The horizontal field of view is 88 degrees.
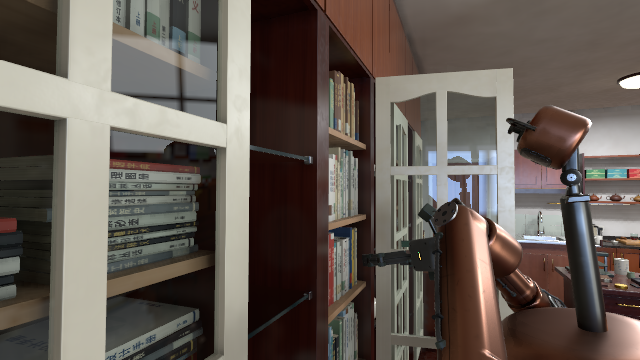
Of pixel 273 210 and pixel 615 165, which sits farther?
pixel 615 165

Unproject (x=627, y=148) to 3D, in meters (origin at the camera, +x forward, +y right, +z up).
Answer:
(4.480, 4.114, 0.421)

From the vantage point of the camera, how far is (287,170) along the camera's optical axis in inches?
36.54

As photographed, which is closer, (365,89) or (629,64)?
(365,89)

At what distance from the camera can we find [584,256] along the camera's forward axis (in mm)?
711

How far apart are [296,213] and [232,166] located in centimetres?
41.1

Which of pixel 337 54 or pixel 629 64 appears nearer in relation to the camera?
pixel 337 54

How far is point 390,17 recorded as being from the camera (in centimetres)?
186.5

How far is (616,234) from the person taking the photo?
14.757ft

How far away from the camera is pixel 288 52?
938mm

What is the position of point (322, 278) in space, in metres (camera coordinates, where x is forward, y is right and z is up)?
(0.921, 0.007, -0.271)

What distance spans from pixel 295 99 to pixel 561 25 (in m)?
2.384

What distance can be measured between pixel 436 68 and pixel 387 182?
2181mm

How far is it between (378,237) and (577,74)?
3.222 m

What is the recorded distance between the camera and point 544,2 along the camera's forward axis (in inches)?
80.13

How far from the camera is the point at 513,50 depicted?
2734mm

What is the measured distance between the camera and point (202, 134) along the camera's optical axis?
46.4cm

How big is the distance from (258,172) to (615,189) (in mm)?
5474

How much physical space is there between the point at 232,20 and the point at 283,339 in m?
0.792

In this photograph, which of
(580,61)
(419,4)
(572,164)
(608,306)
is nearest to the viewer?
(572,164)

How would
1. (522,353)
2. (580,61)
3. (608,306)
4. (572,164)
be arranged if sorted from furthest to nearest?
(580,61)
(608,306)
(572,164)
(522,353)

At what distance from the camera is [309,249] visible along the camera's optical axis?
0.896m

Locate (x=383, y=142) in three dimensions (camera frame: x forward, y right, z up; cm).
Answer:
(142.3, 27.0, 15.9)
